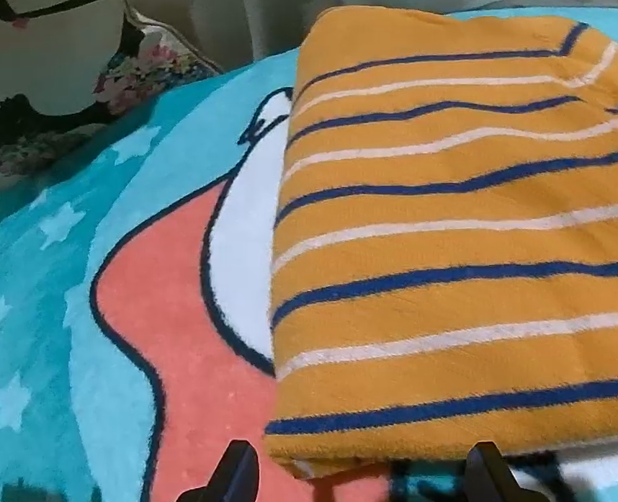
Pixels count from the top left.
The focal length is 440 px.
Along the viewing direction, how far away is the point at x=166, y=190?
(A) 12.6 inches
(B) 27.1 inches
A
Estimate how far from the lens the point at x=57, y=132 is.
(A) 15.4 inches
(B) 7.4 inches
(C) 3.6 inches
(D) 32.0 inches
A
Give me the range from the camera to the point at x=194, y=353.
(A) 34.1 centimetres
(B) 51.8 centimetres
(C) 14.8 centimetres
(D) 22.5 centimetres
D
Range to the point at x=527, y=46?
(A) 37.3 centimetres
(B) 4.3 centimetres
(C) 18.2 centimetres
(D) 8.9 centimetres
C
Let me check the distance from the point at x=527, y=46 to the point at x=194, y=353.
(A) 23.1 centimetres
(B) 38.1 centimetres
A
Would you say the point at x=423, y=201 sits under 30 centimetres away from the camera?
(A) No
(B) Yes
B
